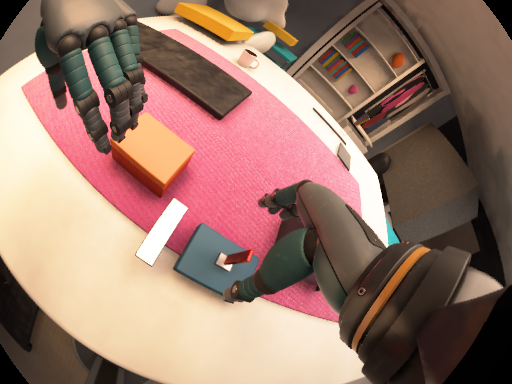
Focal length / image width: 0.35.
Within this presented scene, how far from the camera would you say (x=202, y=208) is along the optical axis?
0.358 metres

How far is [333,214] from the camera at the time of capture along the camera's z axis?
0.304 feet

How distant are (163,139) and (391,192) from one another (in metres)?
2.868

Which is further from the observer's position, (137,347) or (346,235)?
(137,347)

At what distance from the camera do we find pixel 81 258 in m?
0.185

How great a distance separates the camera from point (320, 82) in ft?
7.964

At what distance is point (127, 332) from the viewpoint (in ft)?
0.587

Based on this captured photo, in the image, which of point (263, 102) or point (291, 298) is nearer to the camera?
point (291, 298)

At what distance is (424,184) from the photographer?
1657 mm

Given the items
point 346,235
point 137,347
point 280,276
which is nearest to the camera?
point 346,235

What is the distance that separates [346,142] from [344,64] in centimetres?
186.6

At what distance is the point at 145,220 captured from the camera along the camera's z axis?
11.02 inches

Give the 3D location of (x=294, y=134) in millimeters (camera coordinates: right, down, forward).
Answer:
(162, -242, 716)

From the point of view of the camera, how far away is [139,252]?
199mm

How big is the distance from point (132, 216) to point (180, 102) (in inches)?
13.43

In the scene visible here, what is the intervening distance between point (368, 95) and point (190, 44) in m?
2.854

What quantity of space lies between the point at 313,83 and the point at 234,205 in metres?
2.940

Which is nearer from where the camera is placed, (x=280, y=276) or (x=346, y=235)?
(x=346, y=235)

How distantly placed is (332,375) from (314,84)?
10.845 feet

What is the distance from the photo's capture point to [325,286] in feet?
0.234

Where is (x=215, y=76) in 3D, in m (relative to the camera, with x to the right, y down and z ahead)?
(-0.143, -0.407, 0.529)

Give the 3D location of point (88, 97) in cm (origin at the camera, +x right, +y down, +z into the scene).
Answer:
(-11.0, -6.2, 6.8)

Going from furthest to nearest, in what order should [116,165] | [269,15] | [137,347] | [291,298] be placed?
1. [269,15]
2. [291,298]
3. [116,165]
4. [137,347]
